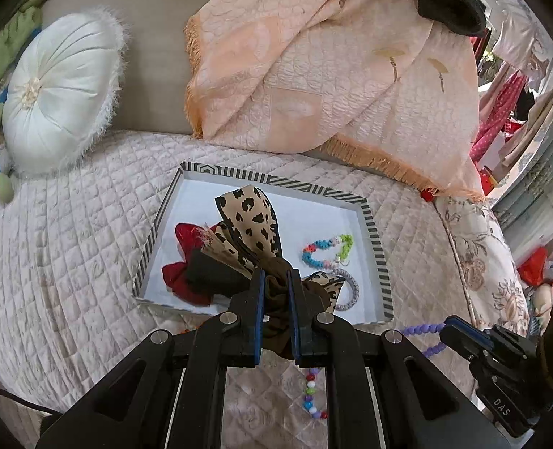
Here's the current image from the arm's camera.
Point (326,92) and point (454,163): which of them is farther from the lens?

Point (454,163) lies farther out.

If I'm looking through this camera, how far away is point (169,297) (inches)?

Close to 9.4 inches.

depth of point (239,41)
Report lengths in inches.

That's 11.4 inches.

